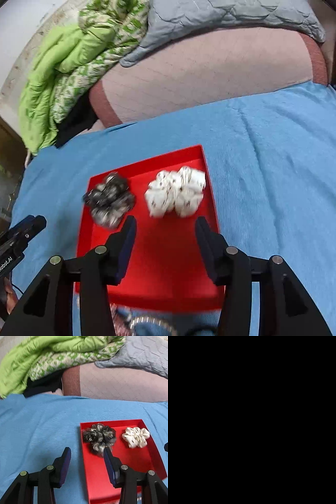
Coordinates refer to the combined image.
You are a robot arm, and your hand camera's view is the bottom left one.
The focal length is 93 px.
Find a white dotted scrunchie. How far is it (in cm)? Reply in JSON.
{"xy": [136, 437], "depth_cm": 27.0}
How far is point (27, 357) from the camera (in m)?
0.32
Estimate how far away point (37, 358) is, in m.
0.37
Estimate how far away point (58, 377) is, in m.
0.45
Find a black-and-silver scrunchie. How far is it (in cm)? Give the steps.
Position in the image: (99, 438)
Edge pixels: (82, 431), (113, 444)
Size in pixels = √((113 - 82)² + (444 - 431)²) = 34 px
Physical size ≈ 9.9 cm
Distance = focal length × physical size / size in pixels = 93 × 9.9 / 34 = 27.1 cm
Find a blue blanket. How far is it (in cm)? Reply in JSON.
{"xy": [27, 433], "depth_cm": 28.9}
